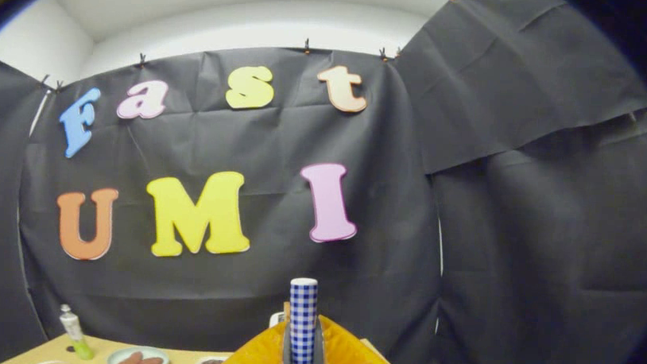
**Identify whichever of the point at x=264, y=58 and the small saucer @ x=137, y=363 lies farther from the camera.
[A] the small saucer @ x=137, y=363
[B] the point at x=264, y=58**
B

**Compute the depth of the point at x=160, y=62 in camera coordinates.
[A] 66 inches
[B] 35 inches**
B

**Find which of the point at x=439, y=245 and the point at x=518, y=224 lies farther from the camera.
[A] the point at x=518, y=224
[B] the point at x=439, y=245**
B

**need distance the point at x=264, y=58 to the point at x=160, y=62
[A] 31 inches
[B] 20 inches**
B

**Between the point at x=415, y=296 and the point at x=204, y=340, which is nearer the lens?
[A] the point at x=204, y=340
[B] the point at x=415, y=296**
A

